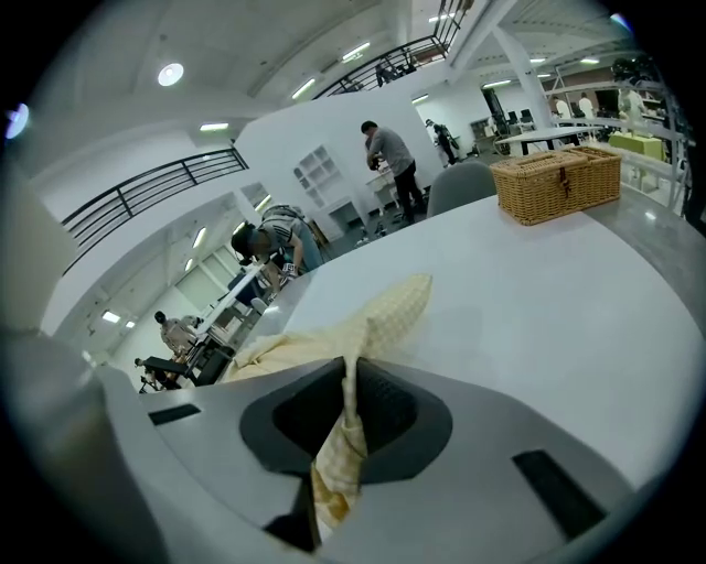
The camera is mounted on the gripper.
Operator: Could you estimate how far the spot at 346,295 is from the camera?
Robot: 38.0 centimeters
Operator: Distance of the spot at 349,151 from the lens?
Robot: 291.2 centimeters
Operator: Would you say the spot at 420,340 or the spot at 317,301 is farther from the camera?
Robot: The spot at 317,301
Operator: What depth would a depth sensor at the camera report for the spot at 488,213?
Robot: 31.2 centimeters
